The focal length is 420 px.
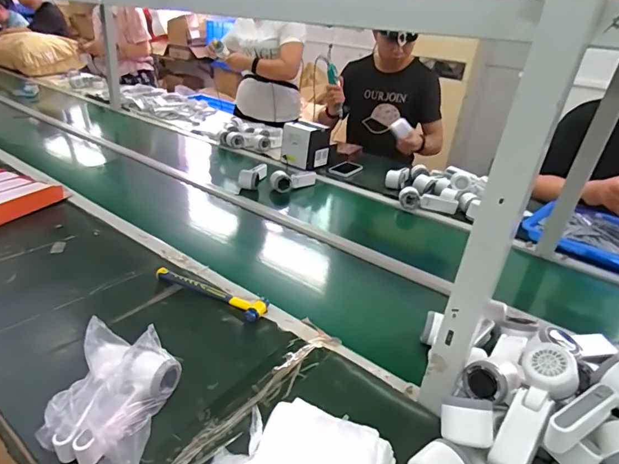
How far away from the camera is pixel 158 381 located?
21.99 inches

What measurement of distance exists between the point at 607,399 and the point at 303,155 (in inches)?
44.40

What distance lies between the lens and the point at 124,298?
78.6 cm

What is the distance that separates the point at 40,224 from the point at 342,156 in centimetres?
106.9

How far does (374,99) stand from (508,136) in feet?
4.798

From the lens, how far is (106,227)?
3.337 feet

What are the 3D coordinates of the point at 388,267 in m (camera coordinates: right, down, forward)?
(0.178, 0.084, 0.984)

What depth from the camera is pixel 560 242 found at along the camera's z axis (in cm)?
113.3

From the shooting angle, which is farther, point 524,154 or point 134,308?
point 134,308

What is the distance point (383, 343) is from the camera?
2.030 m

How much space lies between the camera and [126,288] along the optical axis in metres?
0.810

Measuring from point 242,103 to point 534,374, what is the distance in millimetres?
1910

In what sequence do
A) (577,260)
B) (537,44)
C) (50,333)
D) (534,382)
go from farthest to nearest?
(577,260) → (50,333) → (534,382) → (537,44)

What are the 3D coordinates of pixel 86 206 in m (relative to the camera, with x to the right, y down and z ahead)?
(-0.632, -0.073, 1.155)

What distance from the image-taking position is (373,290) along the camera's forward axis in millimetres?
2348

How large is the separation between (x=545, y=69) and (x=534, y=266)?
85.8cm

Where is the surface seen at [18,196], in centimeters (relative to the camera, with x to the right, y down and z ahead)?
(-71.7, -8.8, 99.4)

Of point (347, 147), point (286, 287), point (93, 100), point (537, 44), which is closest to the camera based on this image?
point (537, 44)

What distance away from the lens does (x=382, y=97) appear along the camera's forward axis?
71.18 inches

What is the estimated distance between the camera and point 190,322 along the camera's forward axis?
2.420 feet

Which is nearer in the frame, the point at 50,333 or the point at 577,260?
the point at 50,333

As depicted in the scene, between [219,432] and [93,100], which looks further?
[93,100]

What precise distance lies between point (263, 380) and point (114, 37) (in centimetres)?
244.7
